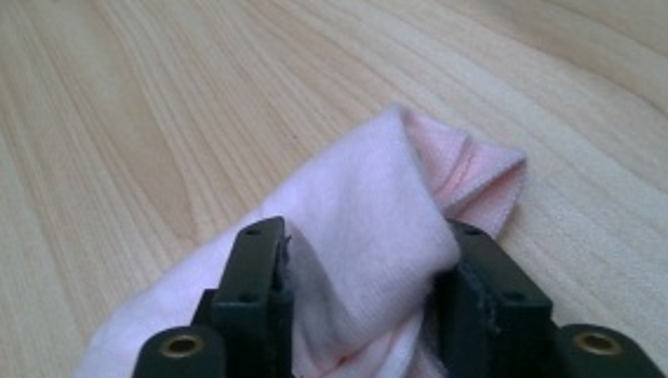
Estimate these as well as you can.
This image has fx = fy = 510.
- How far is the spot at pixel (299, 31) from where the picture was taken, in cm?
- 16.6 cm.
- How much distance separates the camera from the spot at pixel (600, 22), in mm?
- It's 138 mm away.
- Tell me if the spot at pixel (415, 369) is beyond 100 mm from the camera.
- No.
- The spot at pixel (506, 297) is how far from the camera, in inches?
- I'd estimate 2.7 in.
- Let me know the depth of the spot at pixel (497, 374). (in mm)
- Looks like 67 mm.
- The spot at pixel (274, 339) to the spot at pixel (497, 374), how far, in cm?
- Best guess: 3.1 cm.
